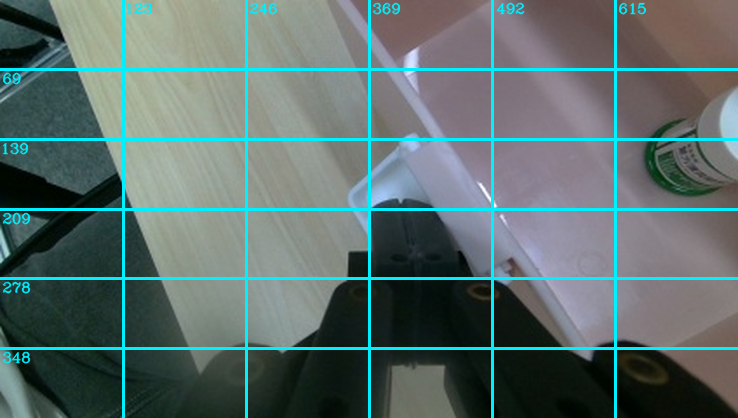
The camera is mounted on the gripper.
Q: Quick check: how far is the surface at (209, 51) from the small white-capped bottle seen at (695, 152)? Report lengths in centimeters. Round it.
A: It's about 27cm.
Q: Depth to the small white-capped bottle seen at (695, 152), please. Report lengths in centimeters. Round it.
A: Somewhere near 16cm.
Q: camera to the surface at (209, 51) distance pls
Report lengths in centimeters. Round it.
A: 25cm.
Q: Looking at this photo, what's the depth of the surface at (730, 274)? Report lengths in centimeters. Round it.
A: Looks like 18cm.
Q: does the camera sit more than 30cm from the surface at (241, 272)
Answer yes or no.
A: No
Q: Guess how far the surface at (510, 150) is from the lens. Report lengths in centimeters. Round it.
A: Looks like 21cm.
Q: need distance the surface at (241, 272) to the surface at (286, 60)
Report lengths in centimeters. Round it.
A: approx 14cm
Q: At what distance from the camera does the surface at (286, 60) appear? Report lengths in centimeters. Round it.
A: Estimated at 24cm.
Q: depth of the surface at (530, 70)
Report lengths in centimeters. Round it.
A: Close to 21cm.
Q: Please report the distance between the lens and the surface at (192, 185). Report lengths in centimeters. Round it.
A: That's 24cm.
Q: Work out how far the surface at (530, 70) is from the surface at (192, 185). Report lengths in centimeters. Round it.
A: 21cm or so.
